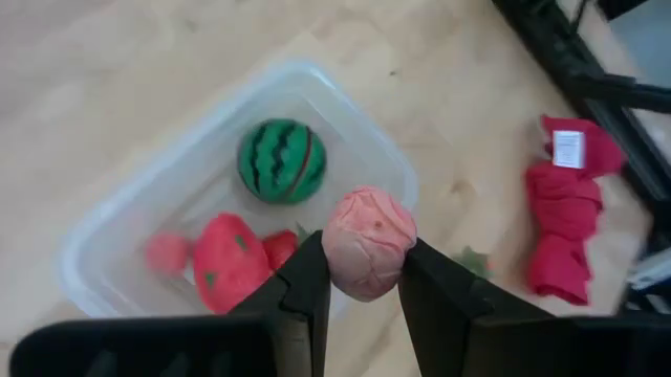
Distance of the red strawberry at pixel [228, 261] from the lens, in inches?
About 8.0in from the camera.
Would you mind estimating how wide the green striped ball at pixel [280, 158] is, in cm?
Roughly 5.8cm.
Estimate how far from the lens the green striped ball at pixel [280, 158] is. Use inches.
The camera is 8.3in from the green striped ball at pixel [280, 158].
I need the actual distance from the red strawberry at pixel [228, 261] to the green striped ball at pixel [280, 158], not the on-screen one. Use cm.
About 7.0cm, straight-line.
